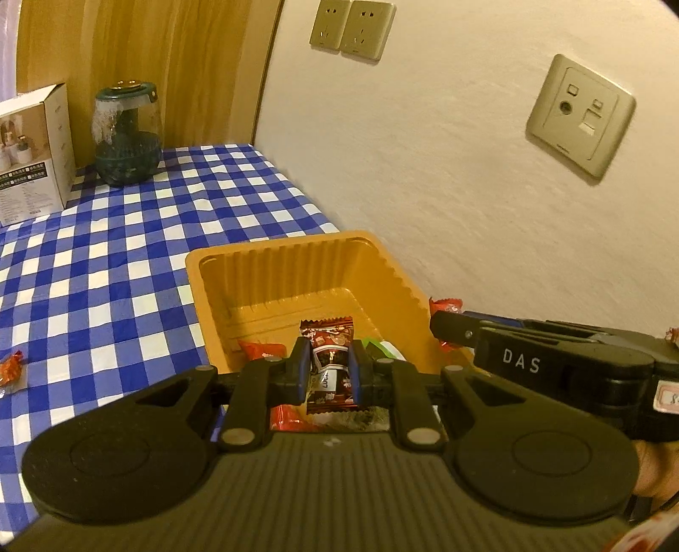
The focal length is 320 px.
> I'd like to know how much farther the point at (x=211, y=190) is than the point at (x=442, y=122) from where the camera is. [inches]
That's about 7.0 inches.
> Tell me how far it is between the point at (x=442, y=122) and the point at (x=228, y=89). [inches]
I'd say 17.4 inches.
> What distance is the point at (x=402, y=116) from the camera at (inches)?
Looks like 13.2 inches.
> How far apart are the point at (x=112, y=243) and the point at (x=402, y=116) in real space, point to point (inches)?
Best guess: 15.5 inches.
